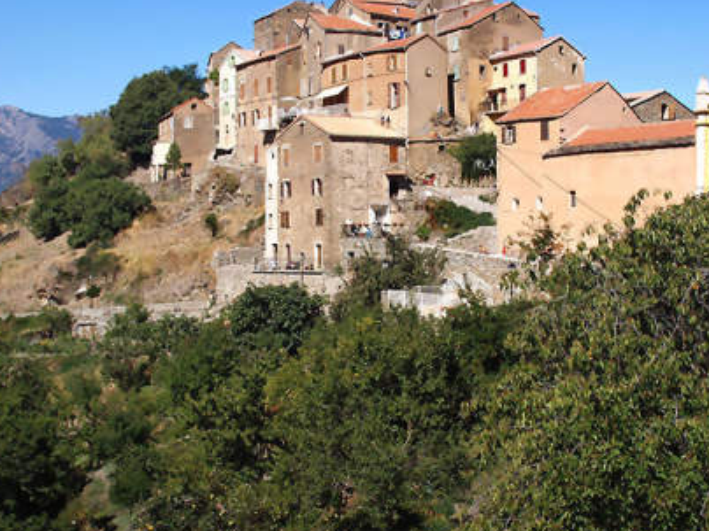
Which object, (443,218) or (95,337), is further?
(95,337)

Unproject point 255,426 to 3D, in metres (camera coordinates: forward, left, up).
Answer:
(27.82, 2.79, -4.57)

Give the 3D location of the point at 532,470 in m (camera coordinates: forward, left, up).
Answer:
(14.95, -2.76, -3.18)

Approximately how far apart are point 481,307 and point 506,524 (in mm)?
12584

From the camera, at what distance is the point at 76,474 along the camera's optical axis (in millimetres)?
33875

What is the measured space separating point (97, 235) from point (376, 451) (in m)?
44.8

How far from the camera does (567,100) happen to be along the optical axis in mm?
35085

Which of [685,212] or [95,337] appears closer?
[685,212]

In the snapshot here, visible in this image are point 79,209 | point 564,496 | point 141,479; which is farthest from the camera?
point 79,209

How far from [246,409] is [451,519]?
873 cm

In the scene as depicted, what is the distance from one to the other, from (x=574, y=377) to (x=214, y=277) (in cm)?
3809

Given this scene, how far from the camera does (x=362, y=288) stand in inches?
1439

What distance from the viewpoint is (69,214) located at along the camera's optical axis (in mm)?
67683

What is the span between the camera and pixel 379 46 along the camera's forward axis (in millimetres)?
51470

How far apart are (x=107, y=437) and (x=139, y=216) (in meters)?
32.3

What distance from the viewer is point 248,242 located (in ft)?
176

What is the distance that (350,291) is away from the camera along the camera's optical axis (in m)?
37.2

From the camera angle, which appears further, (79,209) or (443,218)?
(79,209)

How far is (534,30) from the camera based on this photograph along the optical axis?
5167cm

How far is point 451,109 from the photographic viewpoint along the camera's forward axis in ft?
164

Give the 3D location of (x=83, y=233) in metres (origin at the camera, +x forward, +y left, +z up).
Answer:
(63.78, 17.40, 2.05)

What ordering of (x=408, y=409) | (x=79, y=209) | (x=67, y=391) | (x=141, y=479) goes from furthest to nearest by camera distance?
(x=79, y=209), (x=67, y=391), (x=141, y=479), (x=408, y=409)

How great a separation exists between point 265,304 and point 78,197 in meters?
33.7
